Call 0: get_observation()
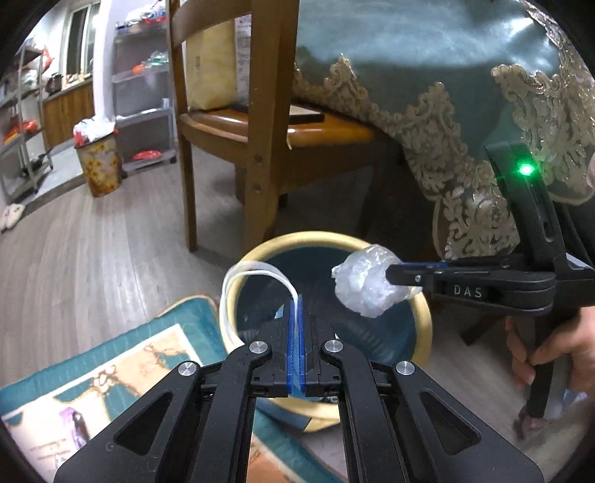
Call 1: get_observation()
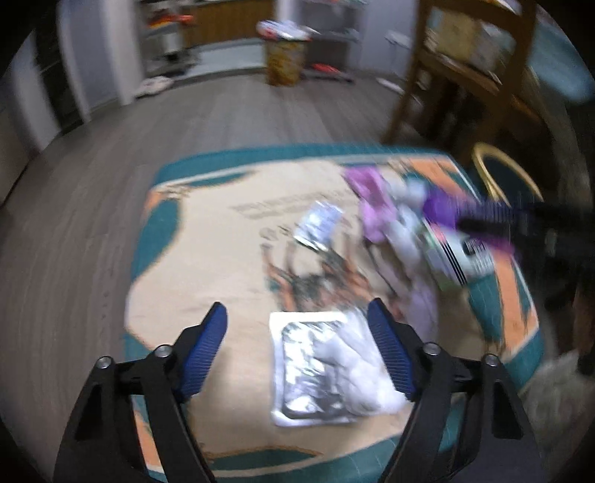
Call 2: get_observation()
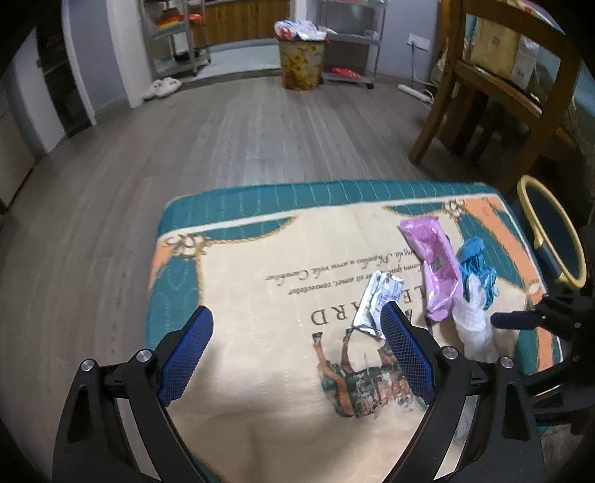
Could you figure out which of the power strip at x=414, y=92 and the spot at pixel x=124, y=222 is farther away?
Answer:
The power strip at x=414, y=92
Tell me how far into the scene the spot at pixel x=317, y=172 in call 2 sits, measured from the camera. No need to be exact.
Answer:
~0.62m
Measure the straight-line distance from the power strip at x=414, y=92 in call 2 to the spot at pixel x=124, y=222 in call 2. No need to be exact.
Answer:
~1.64m
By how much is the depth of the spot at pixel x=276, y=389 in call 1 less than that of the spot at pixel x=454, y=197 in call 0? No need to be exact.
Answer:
0.12m
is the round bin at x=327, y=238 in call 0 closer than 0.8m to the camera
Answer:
Yes
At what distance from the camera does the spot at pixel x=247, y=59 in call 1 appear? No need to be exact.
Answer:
~1.49m
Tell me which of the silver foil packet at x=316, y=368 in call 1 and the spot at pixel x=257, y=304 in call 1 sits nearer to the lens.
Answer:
The silver foil packet at x=316, y=368 in call 1
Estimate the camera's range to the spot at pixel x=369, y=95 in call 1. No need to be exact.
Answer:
~1.06m
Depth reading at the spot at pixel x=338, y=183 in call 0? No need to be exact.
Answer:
~1.09m
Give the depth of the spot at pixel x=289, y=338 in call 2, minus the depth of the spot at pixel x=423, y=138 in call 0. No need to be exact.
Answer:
-0.11m
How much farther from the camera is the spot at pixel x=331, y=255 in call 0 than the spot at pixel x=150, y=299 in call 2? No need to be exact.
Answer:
0.18m
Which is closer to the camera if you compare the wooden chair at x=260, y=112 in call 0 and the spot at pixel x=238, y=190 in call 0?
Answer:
The wooden chair at x=260, y=112 in call 0
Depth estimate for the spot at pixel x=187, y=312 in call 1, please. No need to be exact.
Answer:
~0.18m
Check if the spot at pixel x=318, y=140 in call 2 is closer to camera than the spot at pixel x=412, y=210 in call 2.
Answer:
No
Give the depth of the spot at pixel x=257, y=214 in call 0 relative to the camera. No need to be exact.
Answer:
~0.31m
